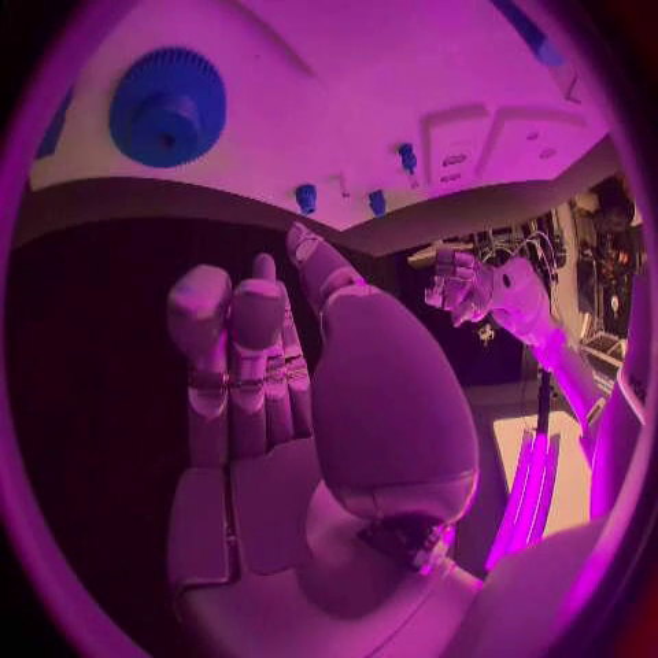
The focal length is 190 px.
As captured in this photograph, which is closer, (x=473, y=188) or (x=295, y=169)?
(x=295, y=169)

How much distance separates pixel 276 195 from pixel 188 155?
0.389ft

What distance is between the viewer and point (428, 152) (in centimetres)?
12.3

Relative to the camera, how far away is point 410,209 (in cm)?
27.9

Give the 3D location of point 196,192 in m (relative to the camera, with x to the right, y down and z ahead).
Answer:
(-0.129, -0.110, 0.142)

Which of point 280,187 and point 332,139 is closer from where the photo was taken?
point 332,139

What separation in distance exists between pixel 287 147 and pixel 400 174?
0.130 meters

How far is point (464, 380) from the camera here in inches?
88.71

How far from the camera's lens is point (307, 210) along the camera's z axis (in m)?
0.177

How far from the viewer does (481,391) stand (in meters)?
1.969

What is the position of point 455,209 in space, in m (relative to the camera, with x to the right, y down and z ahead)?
(0.250, -0.182, 0.271)

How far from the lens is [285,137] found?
0.103 metres

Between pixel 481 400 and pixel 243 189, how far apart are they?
294.6cm

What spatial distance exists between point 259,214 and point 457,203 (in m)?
0.329

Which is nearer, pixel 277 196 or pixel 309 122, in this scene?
pixel 309 122

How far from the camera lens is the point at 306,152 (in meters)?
0.123

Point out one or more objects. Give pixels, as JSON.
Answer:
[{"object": "gear", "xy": [167, 108]}]

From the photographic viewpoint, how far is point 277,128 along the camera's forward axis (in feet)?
0.306
